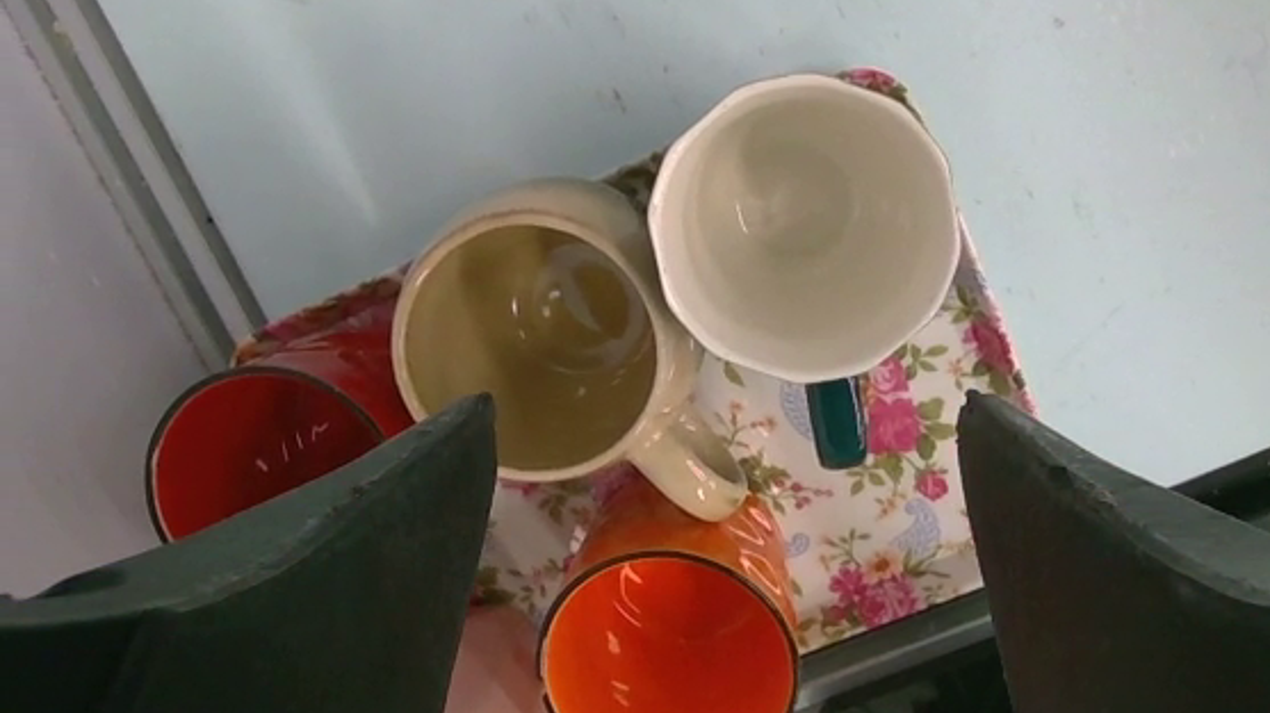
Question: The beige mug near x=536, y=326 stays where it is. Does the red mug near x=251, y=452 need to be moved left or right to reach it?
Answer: right

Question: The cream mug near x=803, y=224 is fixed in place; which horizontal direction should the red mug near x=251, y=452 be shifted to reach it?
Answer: right

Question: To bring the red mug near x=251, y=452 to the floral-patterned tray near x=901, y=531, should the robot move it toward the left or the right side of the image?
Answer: right

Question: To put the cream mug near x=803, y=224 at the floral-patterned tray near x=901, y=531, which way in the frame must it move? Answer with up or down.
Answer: down

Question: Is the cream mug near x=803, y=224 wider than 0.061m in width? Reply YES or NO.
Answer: YES

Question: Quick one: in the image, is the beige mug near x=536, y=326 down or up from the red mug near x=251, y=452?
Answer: up

